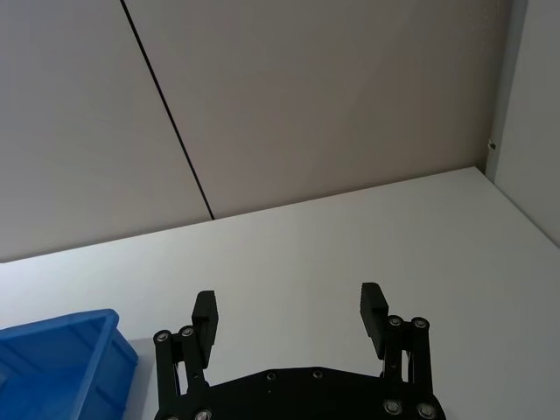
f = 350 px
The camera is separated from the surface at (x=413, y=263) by 41 cm.
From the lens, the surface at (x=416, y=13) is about 40 cm away.
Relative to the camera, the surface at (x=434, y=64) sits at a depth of 43 cm.
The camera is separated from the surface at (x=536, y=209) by 41 cm.
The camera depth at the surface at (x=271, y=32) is 41 cm.
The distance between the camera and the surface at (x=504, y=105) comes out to 42 cm.
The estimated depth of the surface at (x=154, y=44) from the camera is 41 cm.
